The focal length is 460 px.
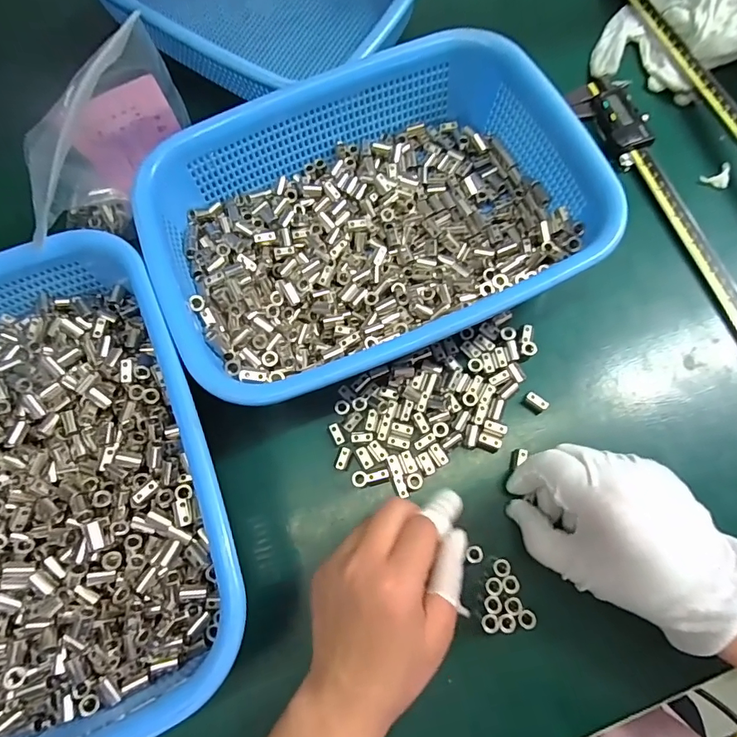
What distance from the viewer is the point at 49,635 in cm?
24.8

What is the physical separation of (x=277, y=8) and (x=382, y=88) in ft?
0.521

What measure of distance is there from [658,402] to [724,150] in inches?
8.75

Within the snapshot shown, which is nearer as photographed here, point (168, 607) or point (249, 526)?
point (168, 607)

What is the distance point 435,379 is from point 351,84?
8.95 inches

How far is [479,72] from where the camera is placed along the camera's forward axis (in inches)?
13.32

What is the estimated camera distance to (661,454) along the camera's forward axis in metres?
0.306

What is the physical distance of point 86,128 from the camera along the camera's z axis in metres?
0.288

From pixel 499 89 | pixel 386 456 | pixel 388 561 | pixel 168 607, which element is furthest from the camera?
pixel 499 89

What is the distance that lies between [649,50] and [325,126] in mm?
297

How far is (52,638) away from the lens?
247 millimetres

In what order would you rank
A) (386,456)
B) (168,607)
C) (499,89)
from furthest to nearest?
(499,89) > (386,456) > (168,607)

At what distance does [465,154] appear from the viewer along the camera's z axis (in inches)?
14.59

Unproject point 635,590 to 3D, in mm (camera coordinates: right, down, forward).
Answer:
(135, 112, 234)

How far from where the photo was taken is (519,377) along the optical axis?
31.9 centimetres

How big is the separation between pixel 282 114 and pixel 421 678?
37.1cm

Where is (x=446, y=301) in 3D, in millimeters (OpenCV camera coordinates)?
(53, -45, 315)

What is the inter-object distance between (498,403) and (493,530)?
8.2cm

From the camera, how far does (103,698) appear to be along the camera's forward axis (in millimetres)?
248

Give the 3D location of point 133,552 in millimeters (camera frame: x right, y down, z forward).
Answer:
(-133, 105, 263)

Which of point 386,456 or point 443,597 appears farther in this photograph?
point 386,456

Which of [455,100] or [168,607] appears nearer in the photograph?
[168,607]

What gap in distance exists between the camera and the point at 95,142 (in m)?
0.302
